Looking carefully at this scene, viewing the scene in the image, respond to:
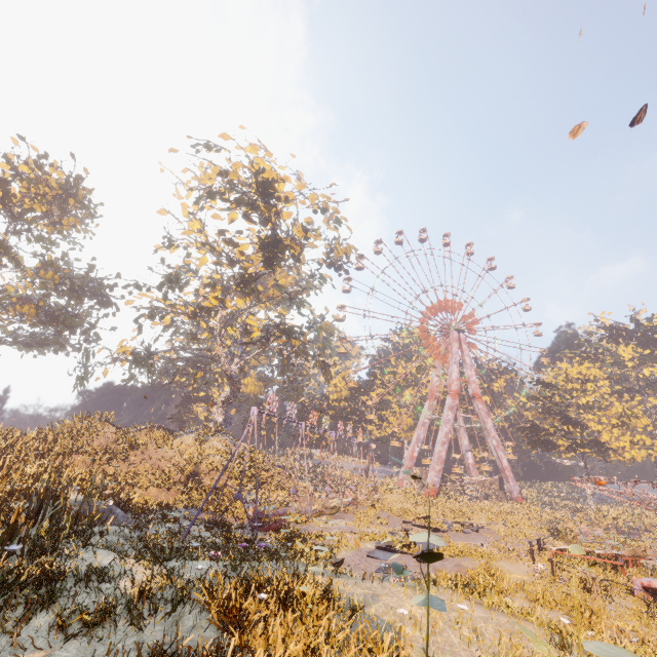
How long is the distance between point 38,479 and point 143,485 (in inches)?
276

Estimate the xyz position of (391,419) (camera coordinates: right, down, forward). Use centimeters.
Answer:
(1088, 1566, 5662)

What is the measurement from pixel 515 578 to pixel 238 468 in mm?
20842

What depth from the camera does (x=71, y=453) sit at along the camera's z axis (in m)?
23.0

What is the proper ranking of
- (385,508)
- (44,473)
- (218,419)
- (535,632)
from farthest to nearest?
(218,419)
(385,508)
(44,473)
(535,632)

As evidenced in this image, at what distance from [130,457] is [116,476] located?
2097 millimetres

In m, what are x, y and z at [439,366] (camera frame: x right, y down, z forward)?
(19.56, 6.76, 57.69)

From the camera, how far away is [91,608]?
5.74 m

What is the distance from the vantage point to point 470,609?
7777mm

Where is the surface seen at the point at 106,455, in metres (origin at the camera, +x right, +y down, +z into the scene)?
(-16.90, 9.64, 24.98)

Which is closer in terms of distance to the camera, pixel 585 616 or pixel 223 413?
pixel 585 616

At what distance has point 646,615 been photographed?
10195 mm

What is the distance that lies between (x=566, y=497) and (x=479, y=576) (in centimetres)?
8371

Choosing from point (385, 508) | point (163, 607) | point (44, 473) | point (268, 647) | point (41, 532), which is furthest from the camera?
point (385, 508)

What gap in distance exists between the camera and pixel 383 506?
31.7 metres

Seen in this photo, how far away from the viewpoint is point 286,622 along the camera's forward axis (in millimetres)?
5898

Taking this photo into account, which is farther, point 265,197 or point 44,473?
point 265,197

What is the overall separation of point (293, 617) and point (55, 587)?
170 inches

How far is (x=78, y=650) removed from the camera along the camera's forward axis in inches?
182

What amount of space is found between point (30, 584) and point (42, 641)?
4.71 feet

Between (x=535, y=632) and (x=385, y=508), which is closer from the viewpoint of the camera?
(x=535, y=632)

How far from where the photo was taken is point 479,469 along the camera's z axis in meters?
71.2

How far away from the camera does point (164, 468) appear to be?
25344mm
